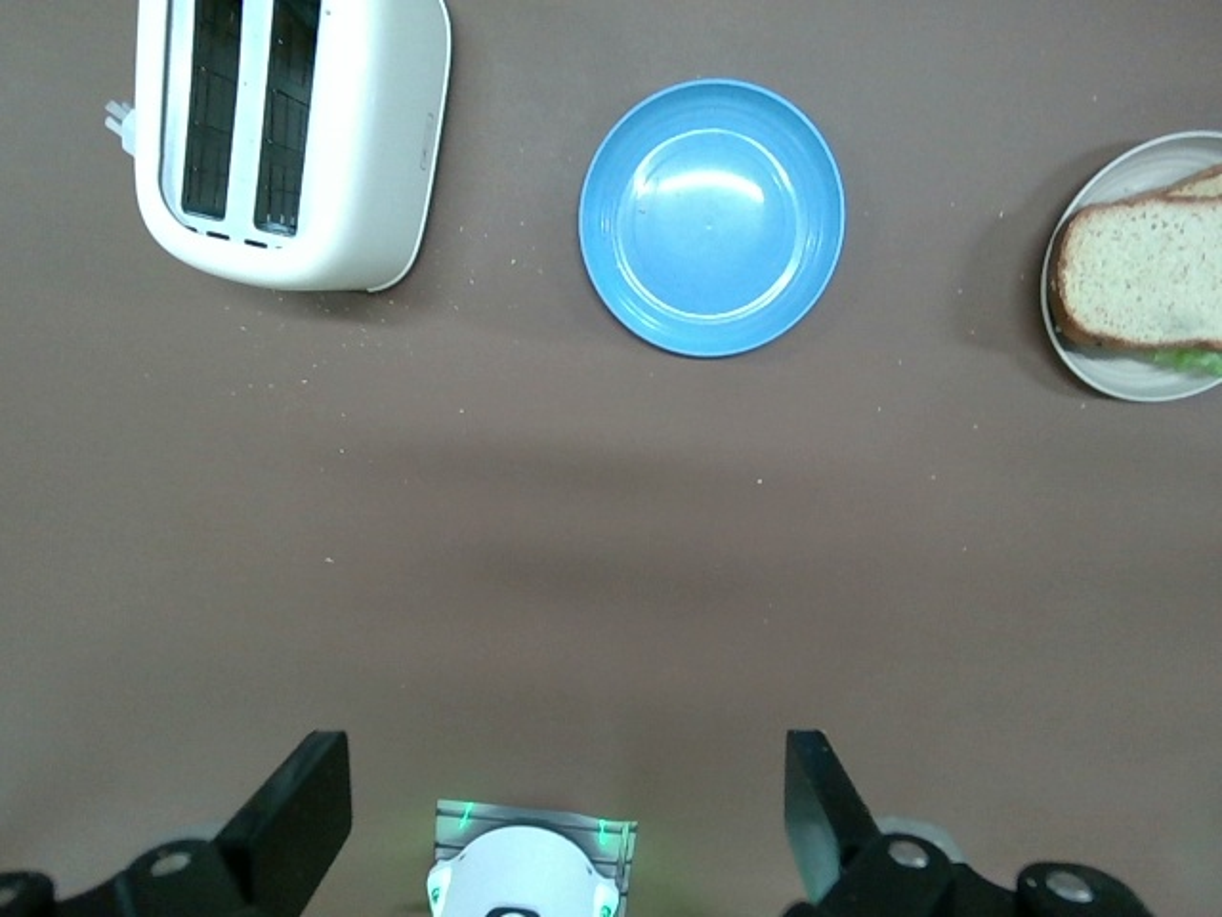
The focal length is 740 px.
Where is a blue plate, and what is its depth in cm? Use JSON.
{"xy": [711, 220], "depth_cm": 56.6}
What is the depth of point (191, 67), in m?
0.400
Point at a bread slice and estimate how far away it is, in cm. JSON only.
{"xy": [1138, 262], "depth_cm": 55.3}
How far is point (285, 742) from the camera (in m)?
0.695
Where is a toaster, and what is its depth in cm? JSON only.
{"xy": [281, 125], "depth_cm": 41.7}
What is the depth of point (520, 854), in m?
0.685
